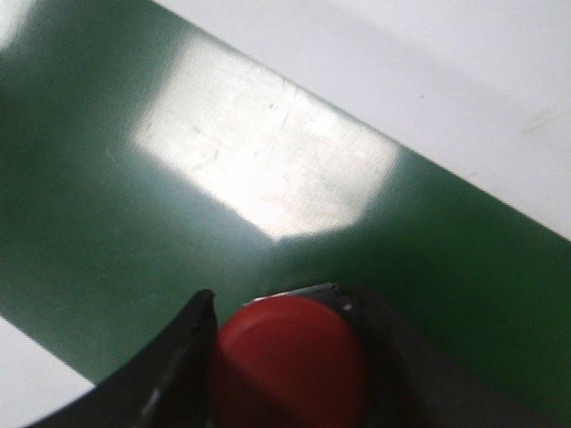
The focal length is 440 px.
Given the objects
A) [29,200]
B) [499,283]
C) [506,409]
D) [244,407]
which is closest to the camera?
[506,409]

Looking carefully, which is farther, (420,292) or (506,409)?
(420,292)

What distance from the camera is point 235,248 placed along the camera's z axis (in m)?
0.182

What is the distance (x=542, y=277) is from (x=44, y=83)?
0.223m

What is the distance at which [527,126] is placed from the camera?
0.808 ft

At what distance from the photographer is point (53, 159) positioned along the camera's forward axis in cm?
19.3

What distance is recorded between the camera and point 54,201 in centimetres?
19.1

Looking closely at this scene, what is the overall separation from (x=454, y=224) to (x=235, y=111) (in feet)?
0.332

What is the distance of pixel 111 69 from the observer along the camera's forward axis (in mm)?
195

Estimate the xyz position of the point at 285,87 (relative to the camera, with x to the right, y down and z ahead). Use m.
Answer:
(0.001, -0.049, 0.186)

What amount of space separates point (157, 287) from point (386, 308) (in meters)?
0.112

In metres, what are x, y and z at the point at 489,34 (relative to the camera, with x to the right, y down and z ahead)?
(0.118, -0.097, 0.254)

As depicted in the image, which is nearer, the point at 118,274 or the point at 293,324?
the point at 293,324

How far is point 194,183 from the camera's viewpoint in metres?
0.186

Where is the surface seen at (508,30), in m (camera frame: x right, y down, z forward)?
(0.129, -0.099, 0.253)

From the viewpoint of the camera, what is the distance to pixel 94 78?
0.641ft

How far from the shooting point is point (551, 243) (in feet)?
0.557

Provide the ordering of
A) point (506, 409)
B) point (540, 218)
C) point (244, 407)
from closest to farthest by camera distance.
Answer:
point (506, 409) < point (244, 407) < point (540, 218)

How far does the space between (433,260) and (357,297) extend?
7.0 cm

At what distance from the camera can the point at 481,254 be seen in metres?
0.172

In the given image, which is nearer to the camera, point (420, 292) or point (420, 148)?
point (420, 292)

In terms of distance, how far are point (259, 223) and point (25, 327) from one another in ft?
0.352
